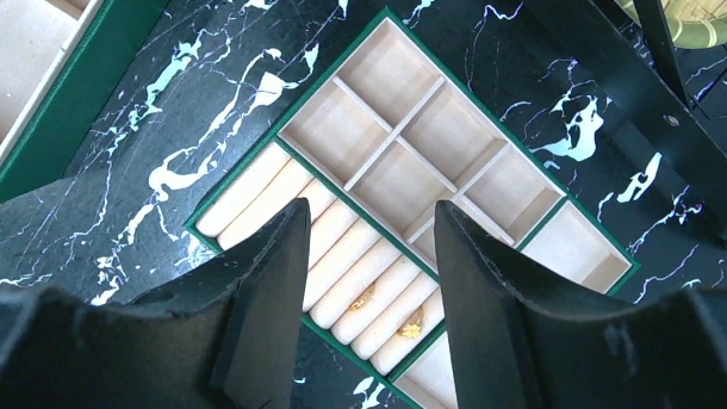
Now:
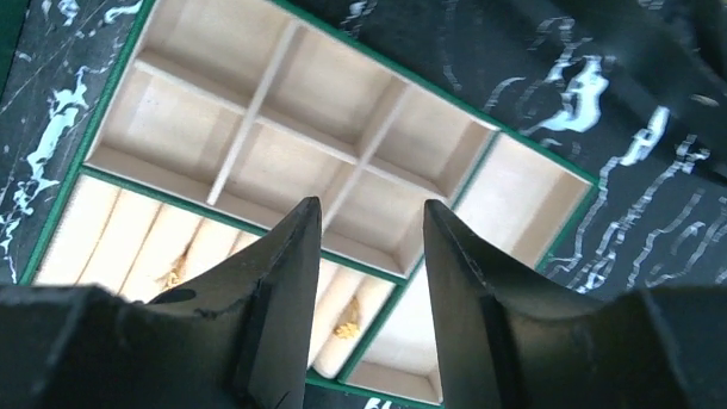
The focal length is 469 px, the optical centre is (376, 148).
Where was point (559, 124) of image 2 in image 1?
[559, 150]
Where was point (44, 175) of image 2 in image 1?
[154, 103]
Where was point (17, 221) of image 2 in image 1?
[124, 134]
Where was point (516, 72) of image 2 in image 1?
[526, 97]
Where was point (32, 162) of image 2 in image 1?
[149, 91]
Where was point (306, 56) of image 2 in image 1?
[361, 50]
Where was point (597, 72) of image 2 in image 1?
[595, 110]
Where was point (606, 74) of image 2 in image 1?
[601, 113]
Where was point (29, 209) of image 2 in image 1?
[135, 126]
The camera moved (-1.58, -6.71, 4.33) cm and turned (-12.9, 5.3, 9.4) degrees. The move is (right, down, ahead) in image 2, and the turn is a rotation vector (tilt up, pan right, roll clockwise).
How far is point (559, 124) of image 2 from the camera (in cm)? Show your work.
Same point in image 1: (559, 150)
Lens distortion: small
Without the rotation = (559, 150) rotated by (12.9, -5.3, -9.4) degrees = (505, 18)
Parallax in y = 18 - 124 = -106 px
Pixels from centre = 18 - 148 = -130 px
Depth = (focal length × move down - pixels from centre × move ahead) / parallax = (469 × (-6.71) - (-130) × 4.33) / (-106) = (-3146.99 - (-562.9)) / (-106) = -2584.09 / (-106) = 24.4 cm
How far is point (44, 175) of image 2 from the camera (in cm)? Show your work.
Same point in image 1: (154, 103)
Lens distortion: small
Without the rotation = (154, 103) rotated by (12.9, -5.3, -9.4) degrees = (74, 32)
Parallax in y = 32 - 175 = -143 px
Pixels from centre = 32 - 148 = -116 px
Depth = (focal length × move down - pixels from centre × move ahead) / parallax = (469 × (-6.71) - (-116) × 4.33) / (-143) = (-3146.99 - (-502.28)) / (-143) = -2644.71 / (-143) = 18.5 cm
